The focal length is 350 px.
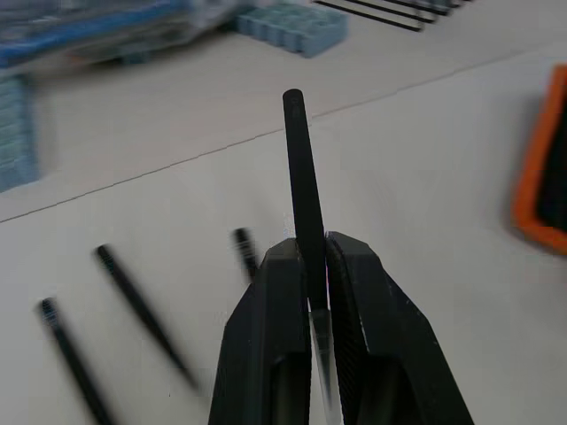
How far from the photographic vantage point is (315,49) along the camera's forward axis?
1.095ft

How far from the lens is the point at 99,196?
23.2 centimetres

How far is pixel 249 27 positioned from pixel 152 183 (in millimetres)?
229

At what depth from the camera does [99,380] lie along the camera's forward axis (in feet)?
0.496

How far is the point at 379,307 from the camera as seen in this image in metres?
0.065

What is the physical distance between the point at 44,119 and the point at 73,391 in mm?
252

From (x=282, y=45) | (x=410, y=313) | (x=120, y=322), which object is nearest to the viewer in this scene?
(x=410, y=313)

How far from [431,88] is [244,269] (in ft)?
0.715

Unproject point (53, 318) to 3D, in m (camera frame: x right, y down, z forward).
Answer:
(-0.114, 0.053, 0.172)

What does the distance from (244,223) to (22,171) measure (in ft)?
0.557

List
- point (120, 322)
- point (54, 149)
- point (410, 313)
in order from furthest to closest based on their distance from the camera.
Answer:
point (54, 149) > point (120, 322) > point (410, 313)

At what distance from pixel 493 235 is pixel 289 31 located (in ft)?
0.885

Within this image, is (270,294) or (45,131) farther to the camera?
(45,131)

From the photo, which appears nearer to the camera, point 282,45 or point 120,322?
point 120,322

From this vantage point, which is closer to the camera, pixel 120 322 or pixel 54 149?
pixel 120 322

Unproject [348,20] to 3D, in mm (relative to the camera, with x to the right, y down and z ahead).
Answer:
(74, -213, 386)

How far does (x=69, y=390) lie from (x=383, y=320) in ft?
0.499

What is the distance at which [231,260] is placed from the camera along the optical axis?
0.187 metres

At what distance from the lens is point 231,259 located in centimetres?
18.7

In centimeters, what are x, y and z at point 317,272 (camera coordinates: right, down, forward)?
(0.9, 1.5, 8.9)

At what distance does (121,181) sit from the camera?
239mm

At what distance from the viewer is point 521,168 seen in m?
0.214

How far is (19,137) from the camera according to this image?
260 mm
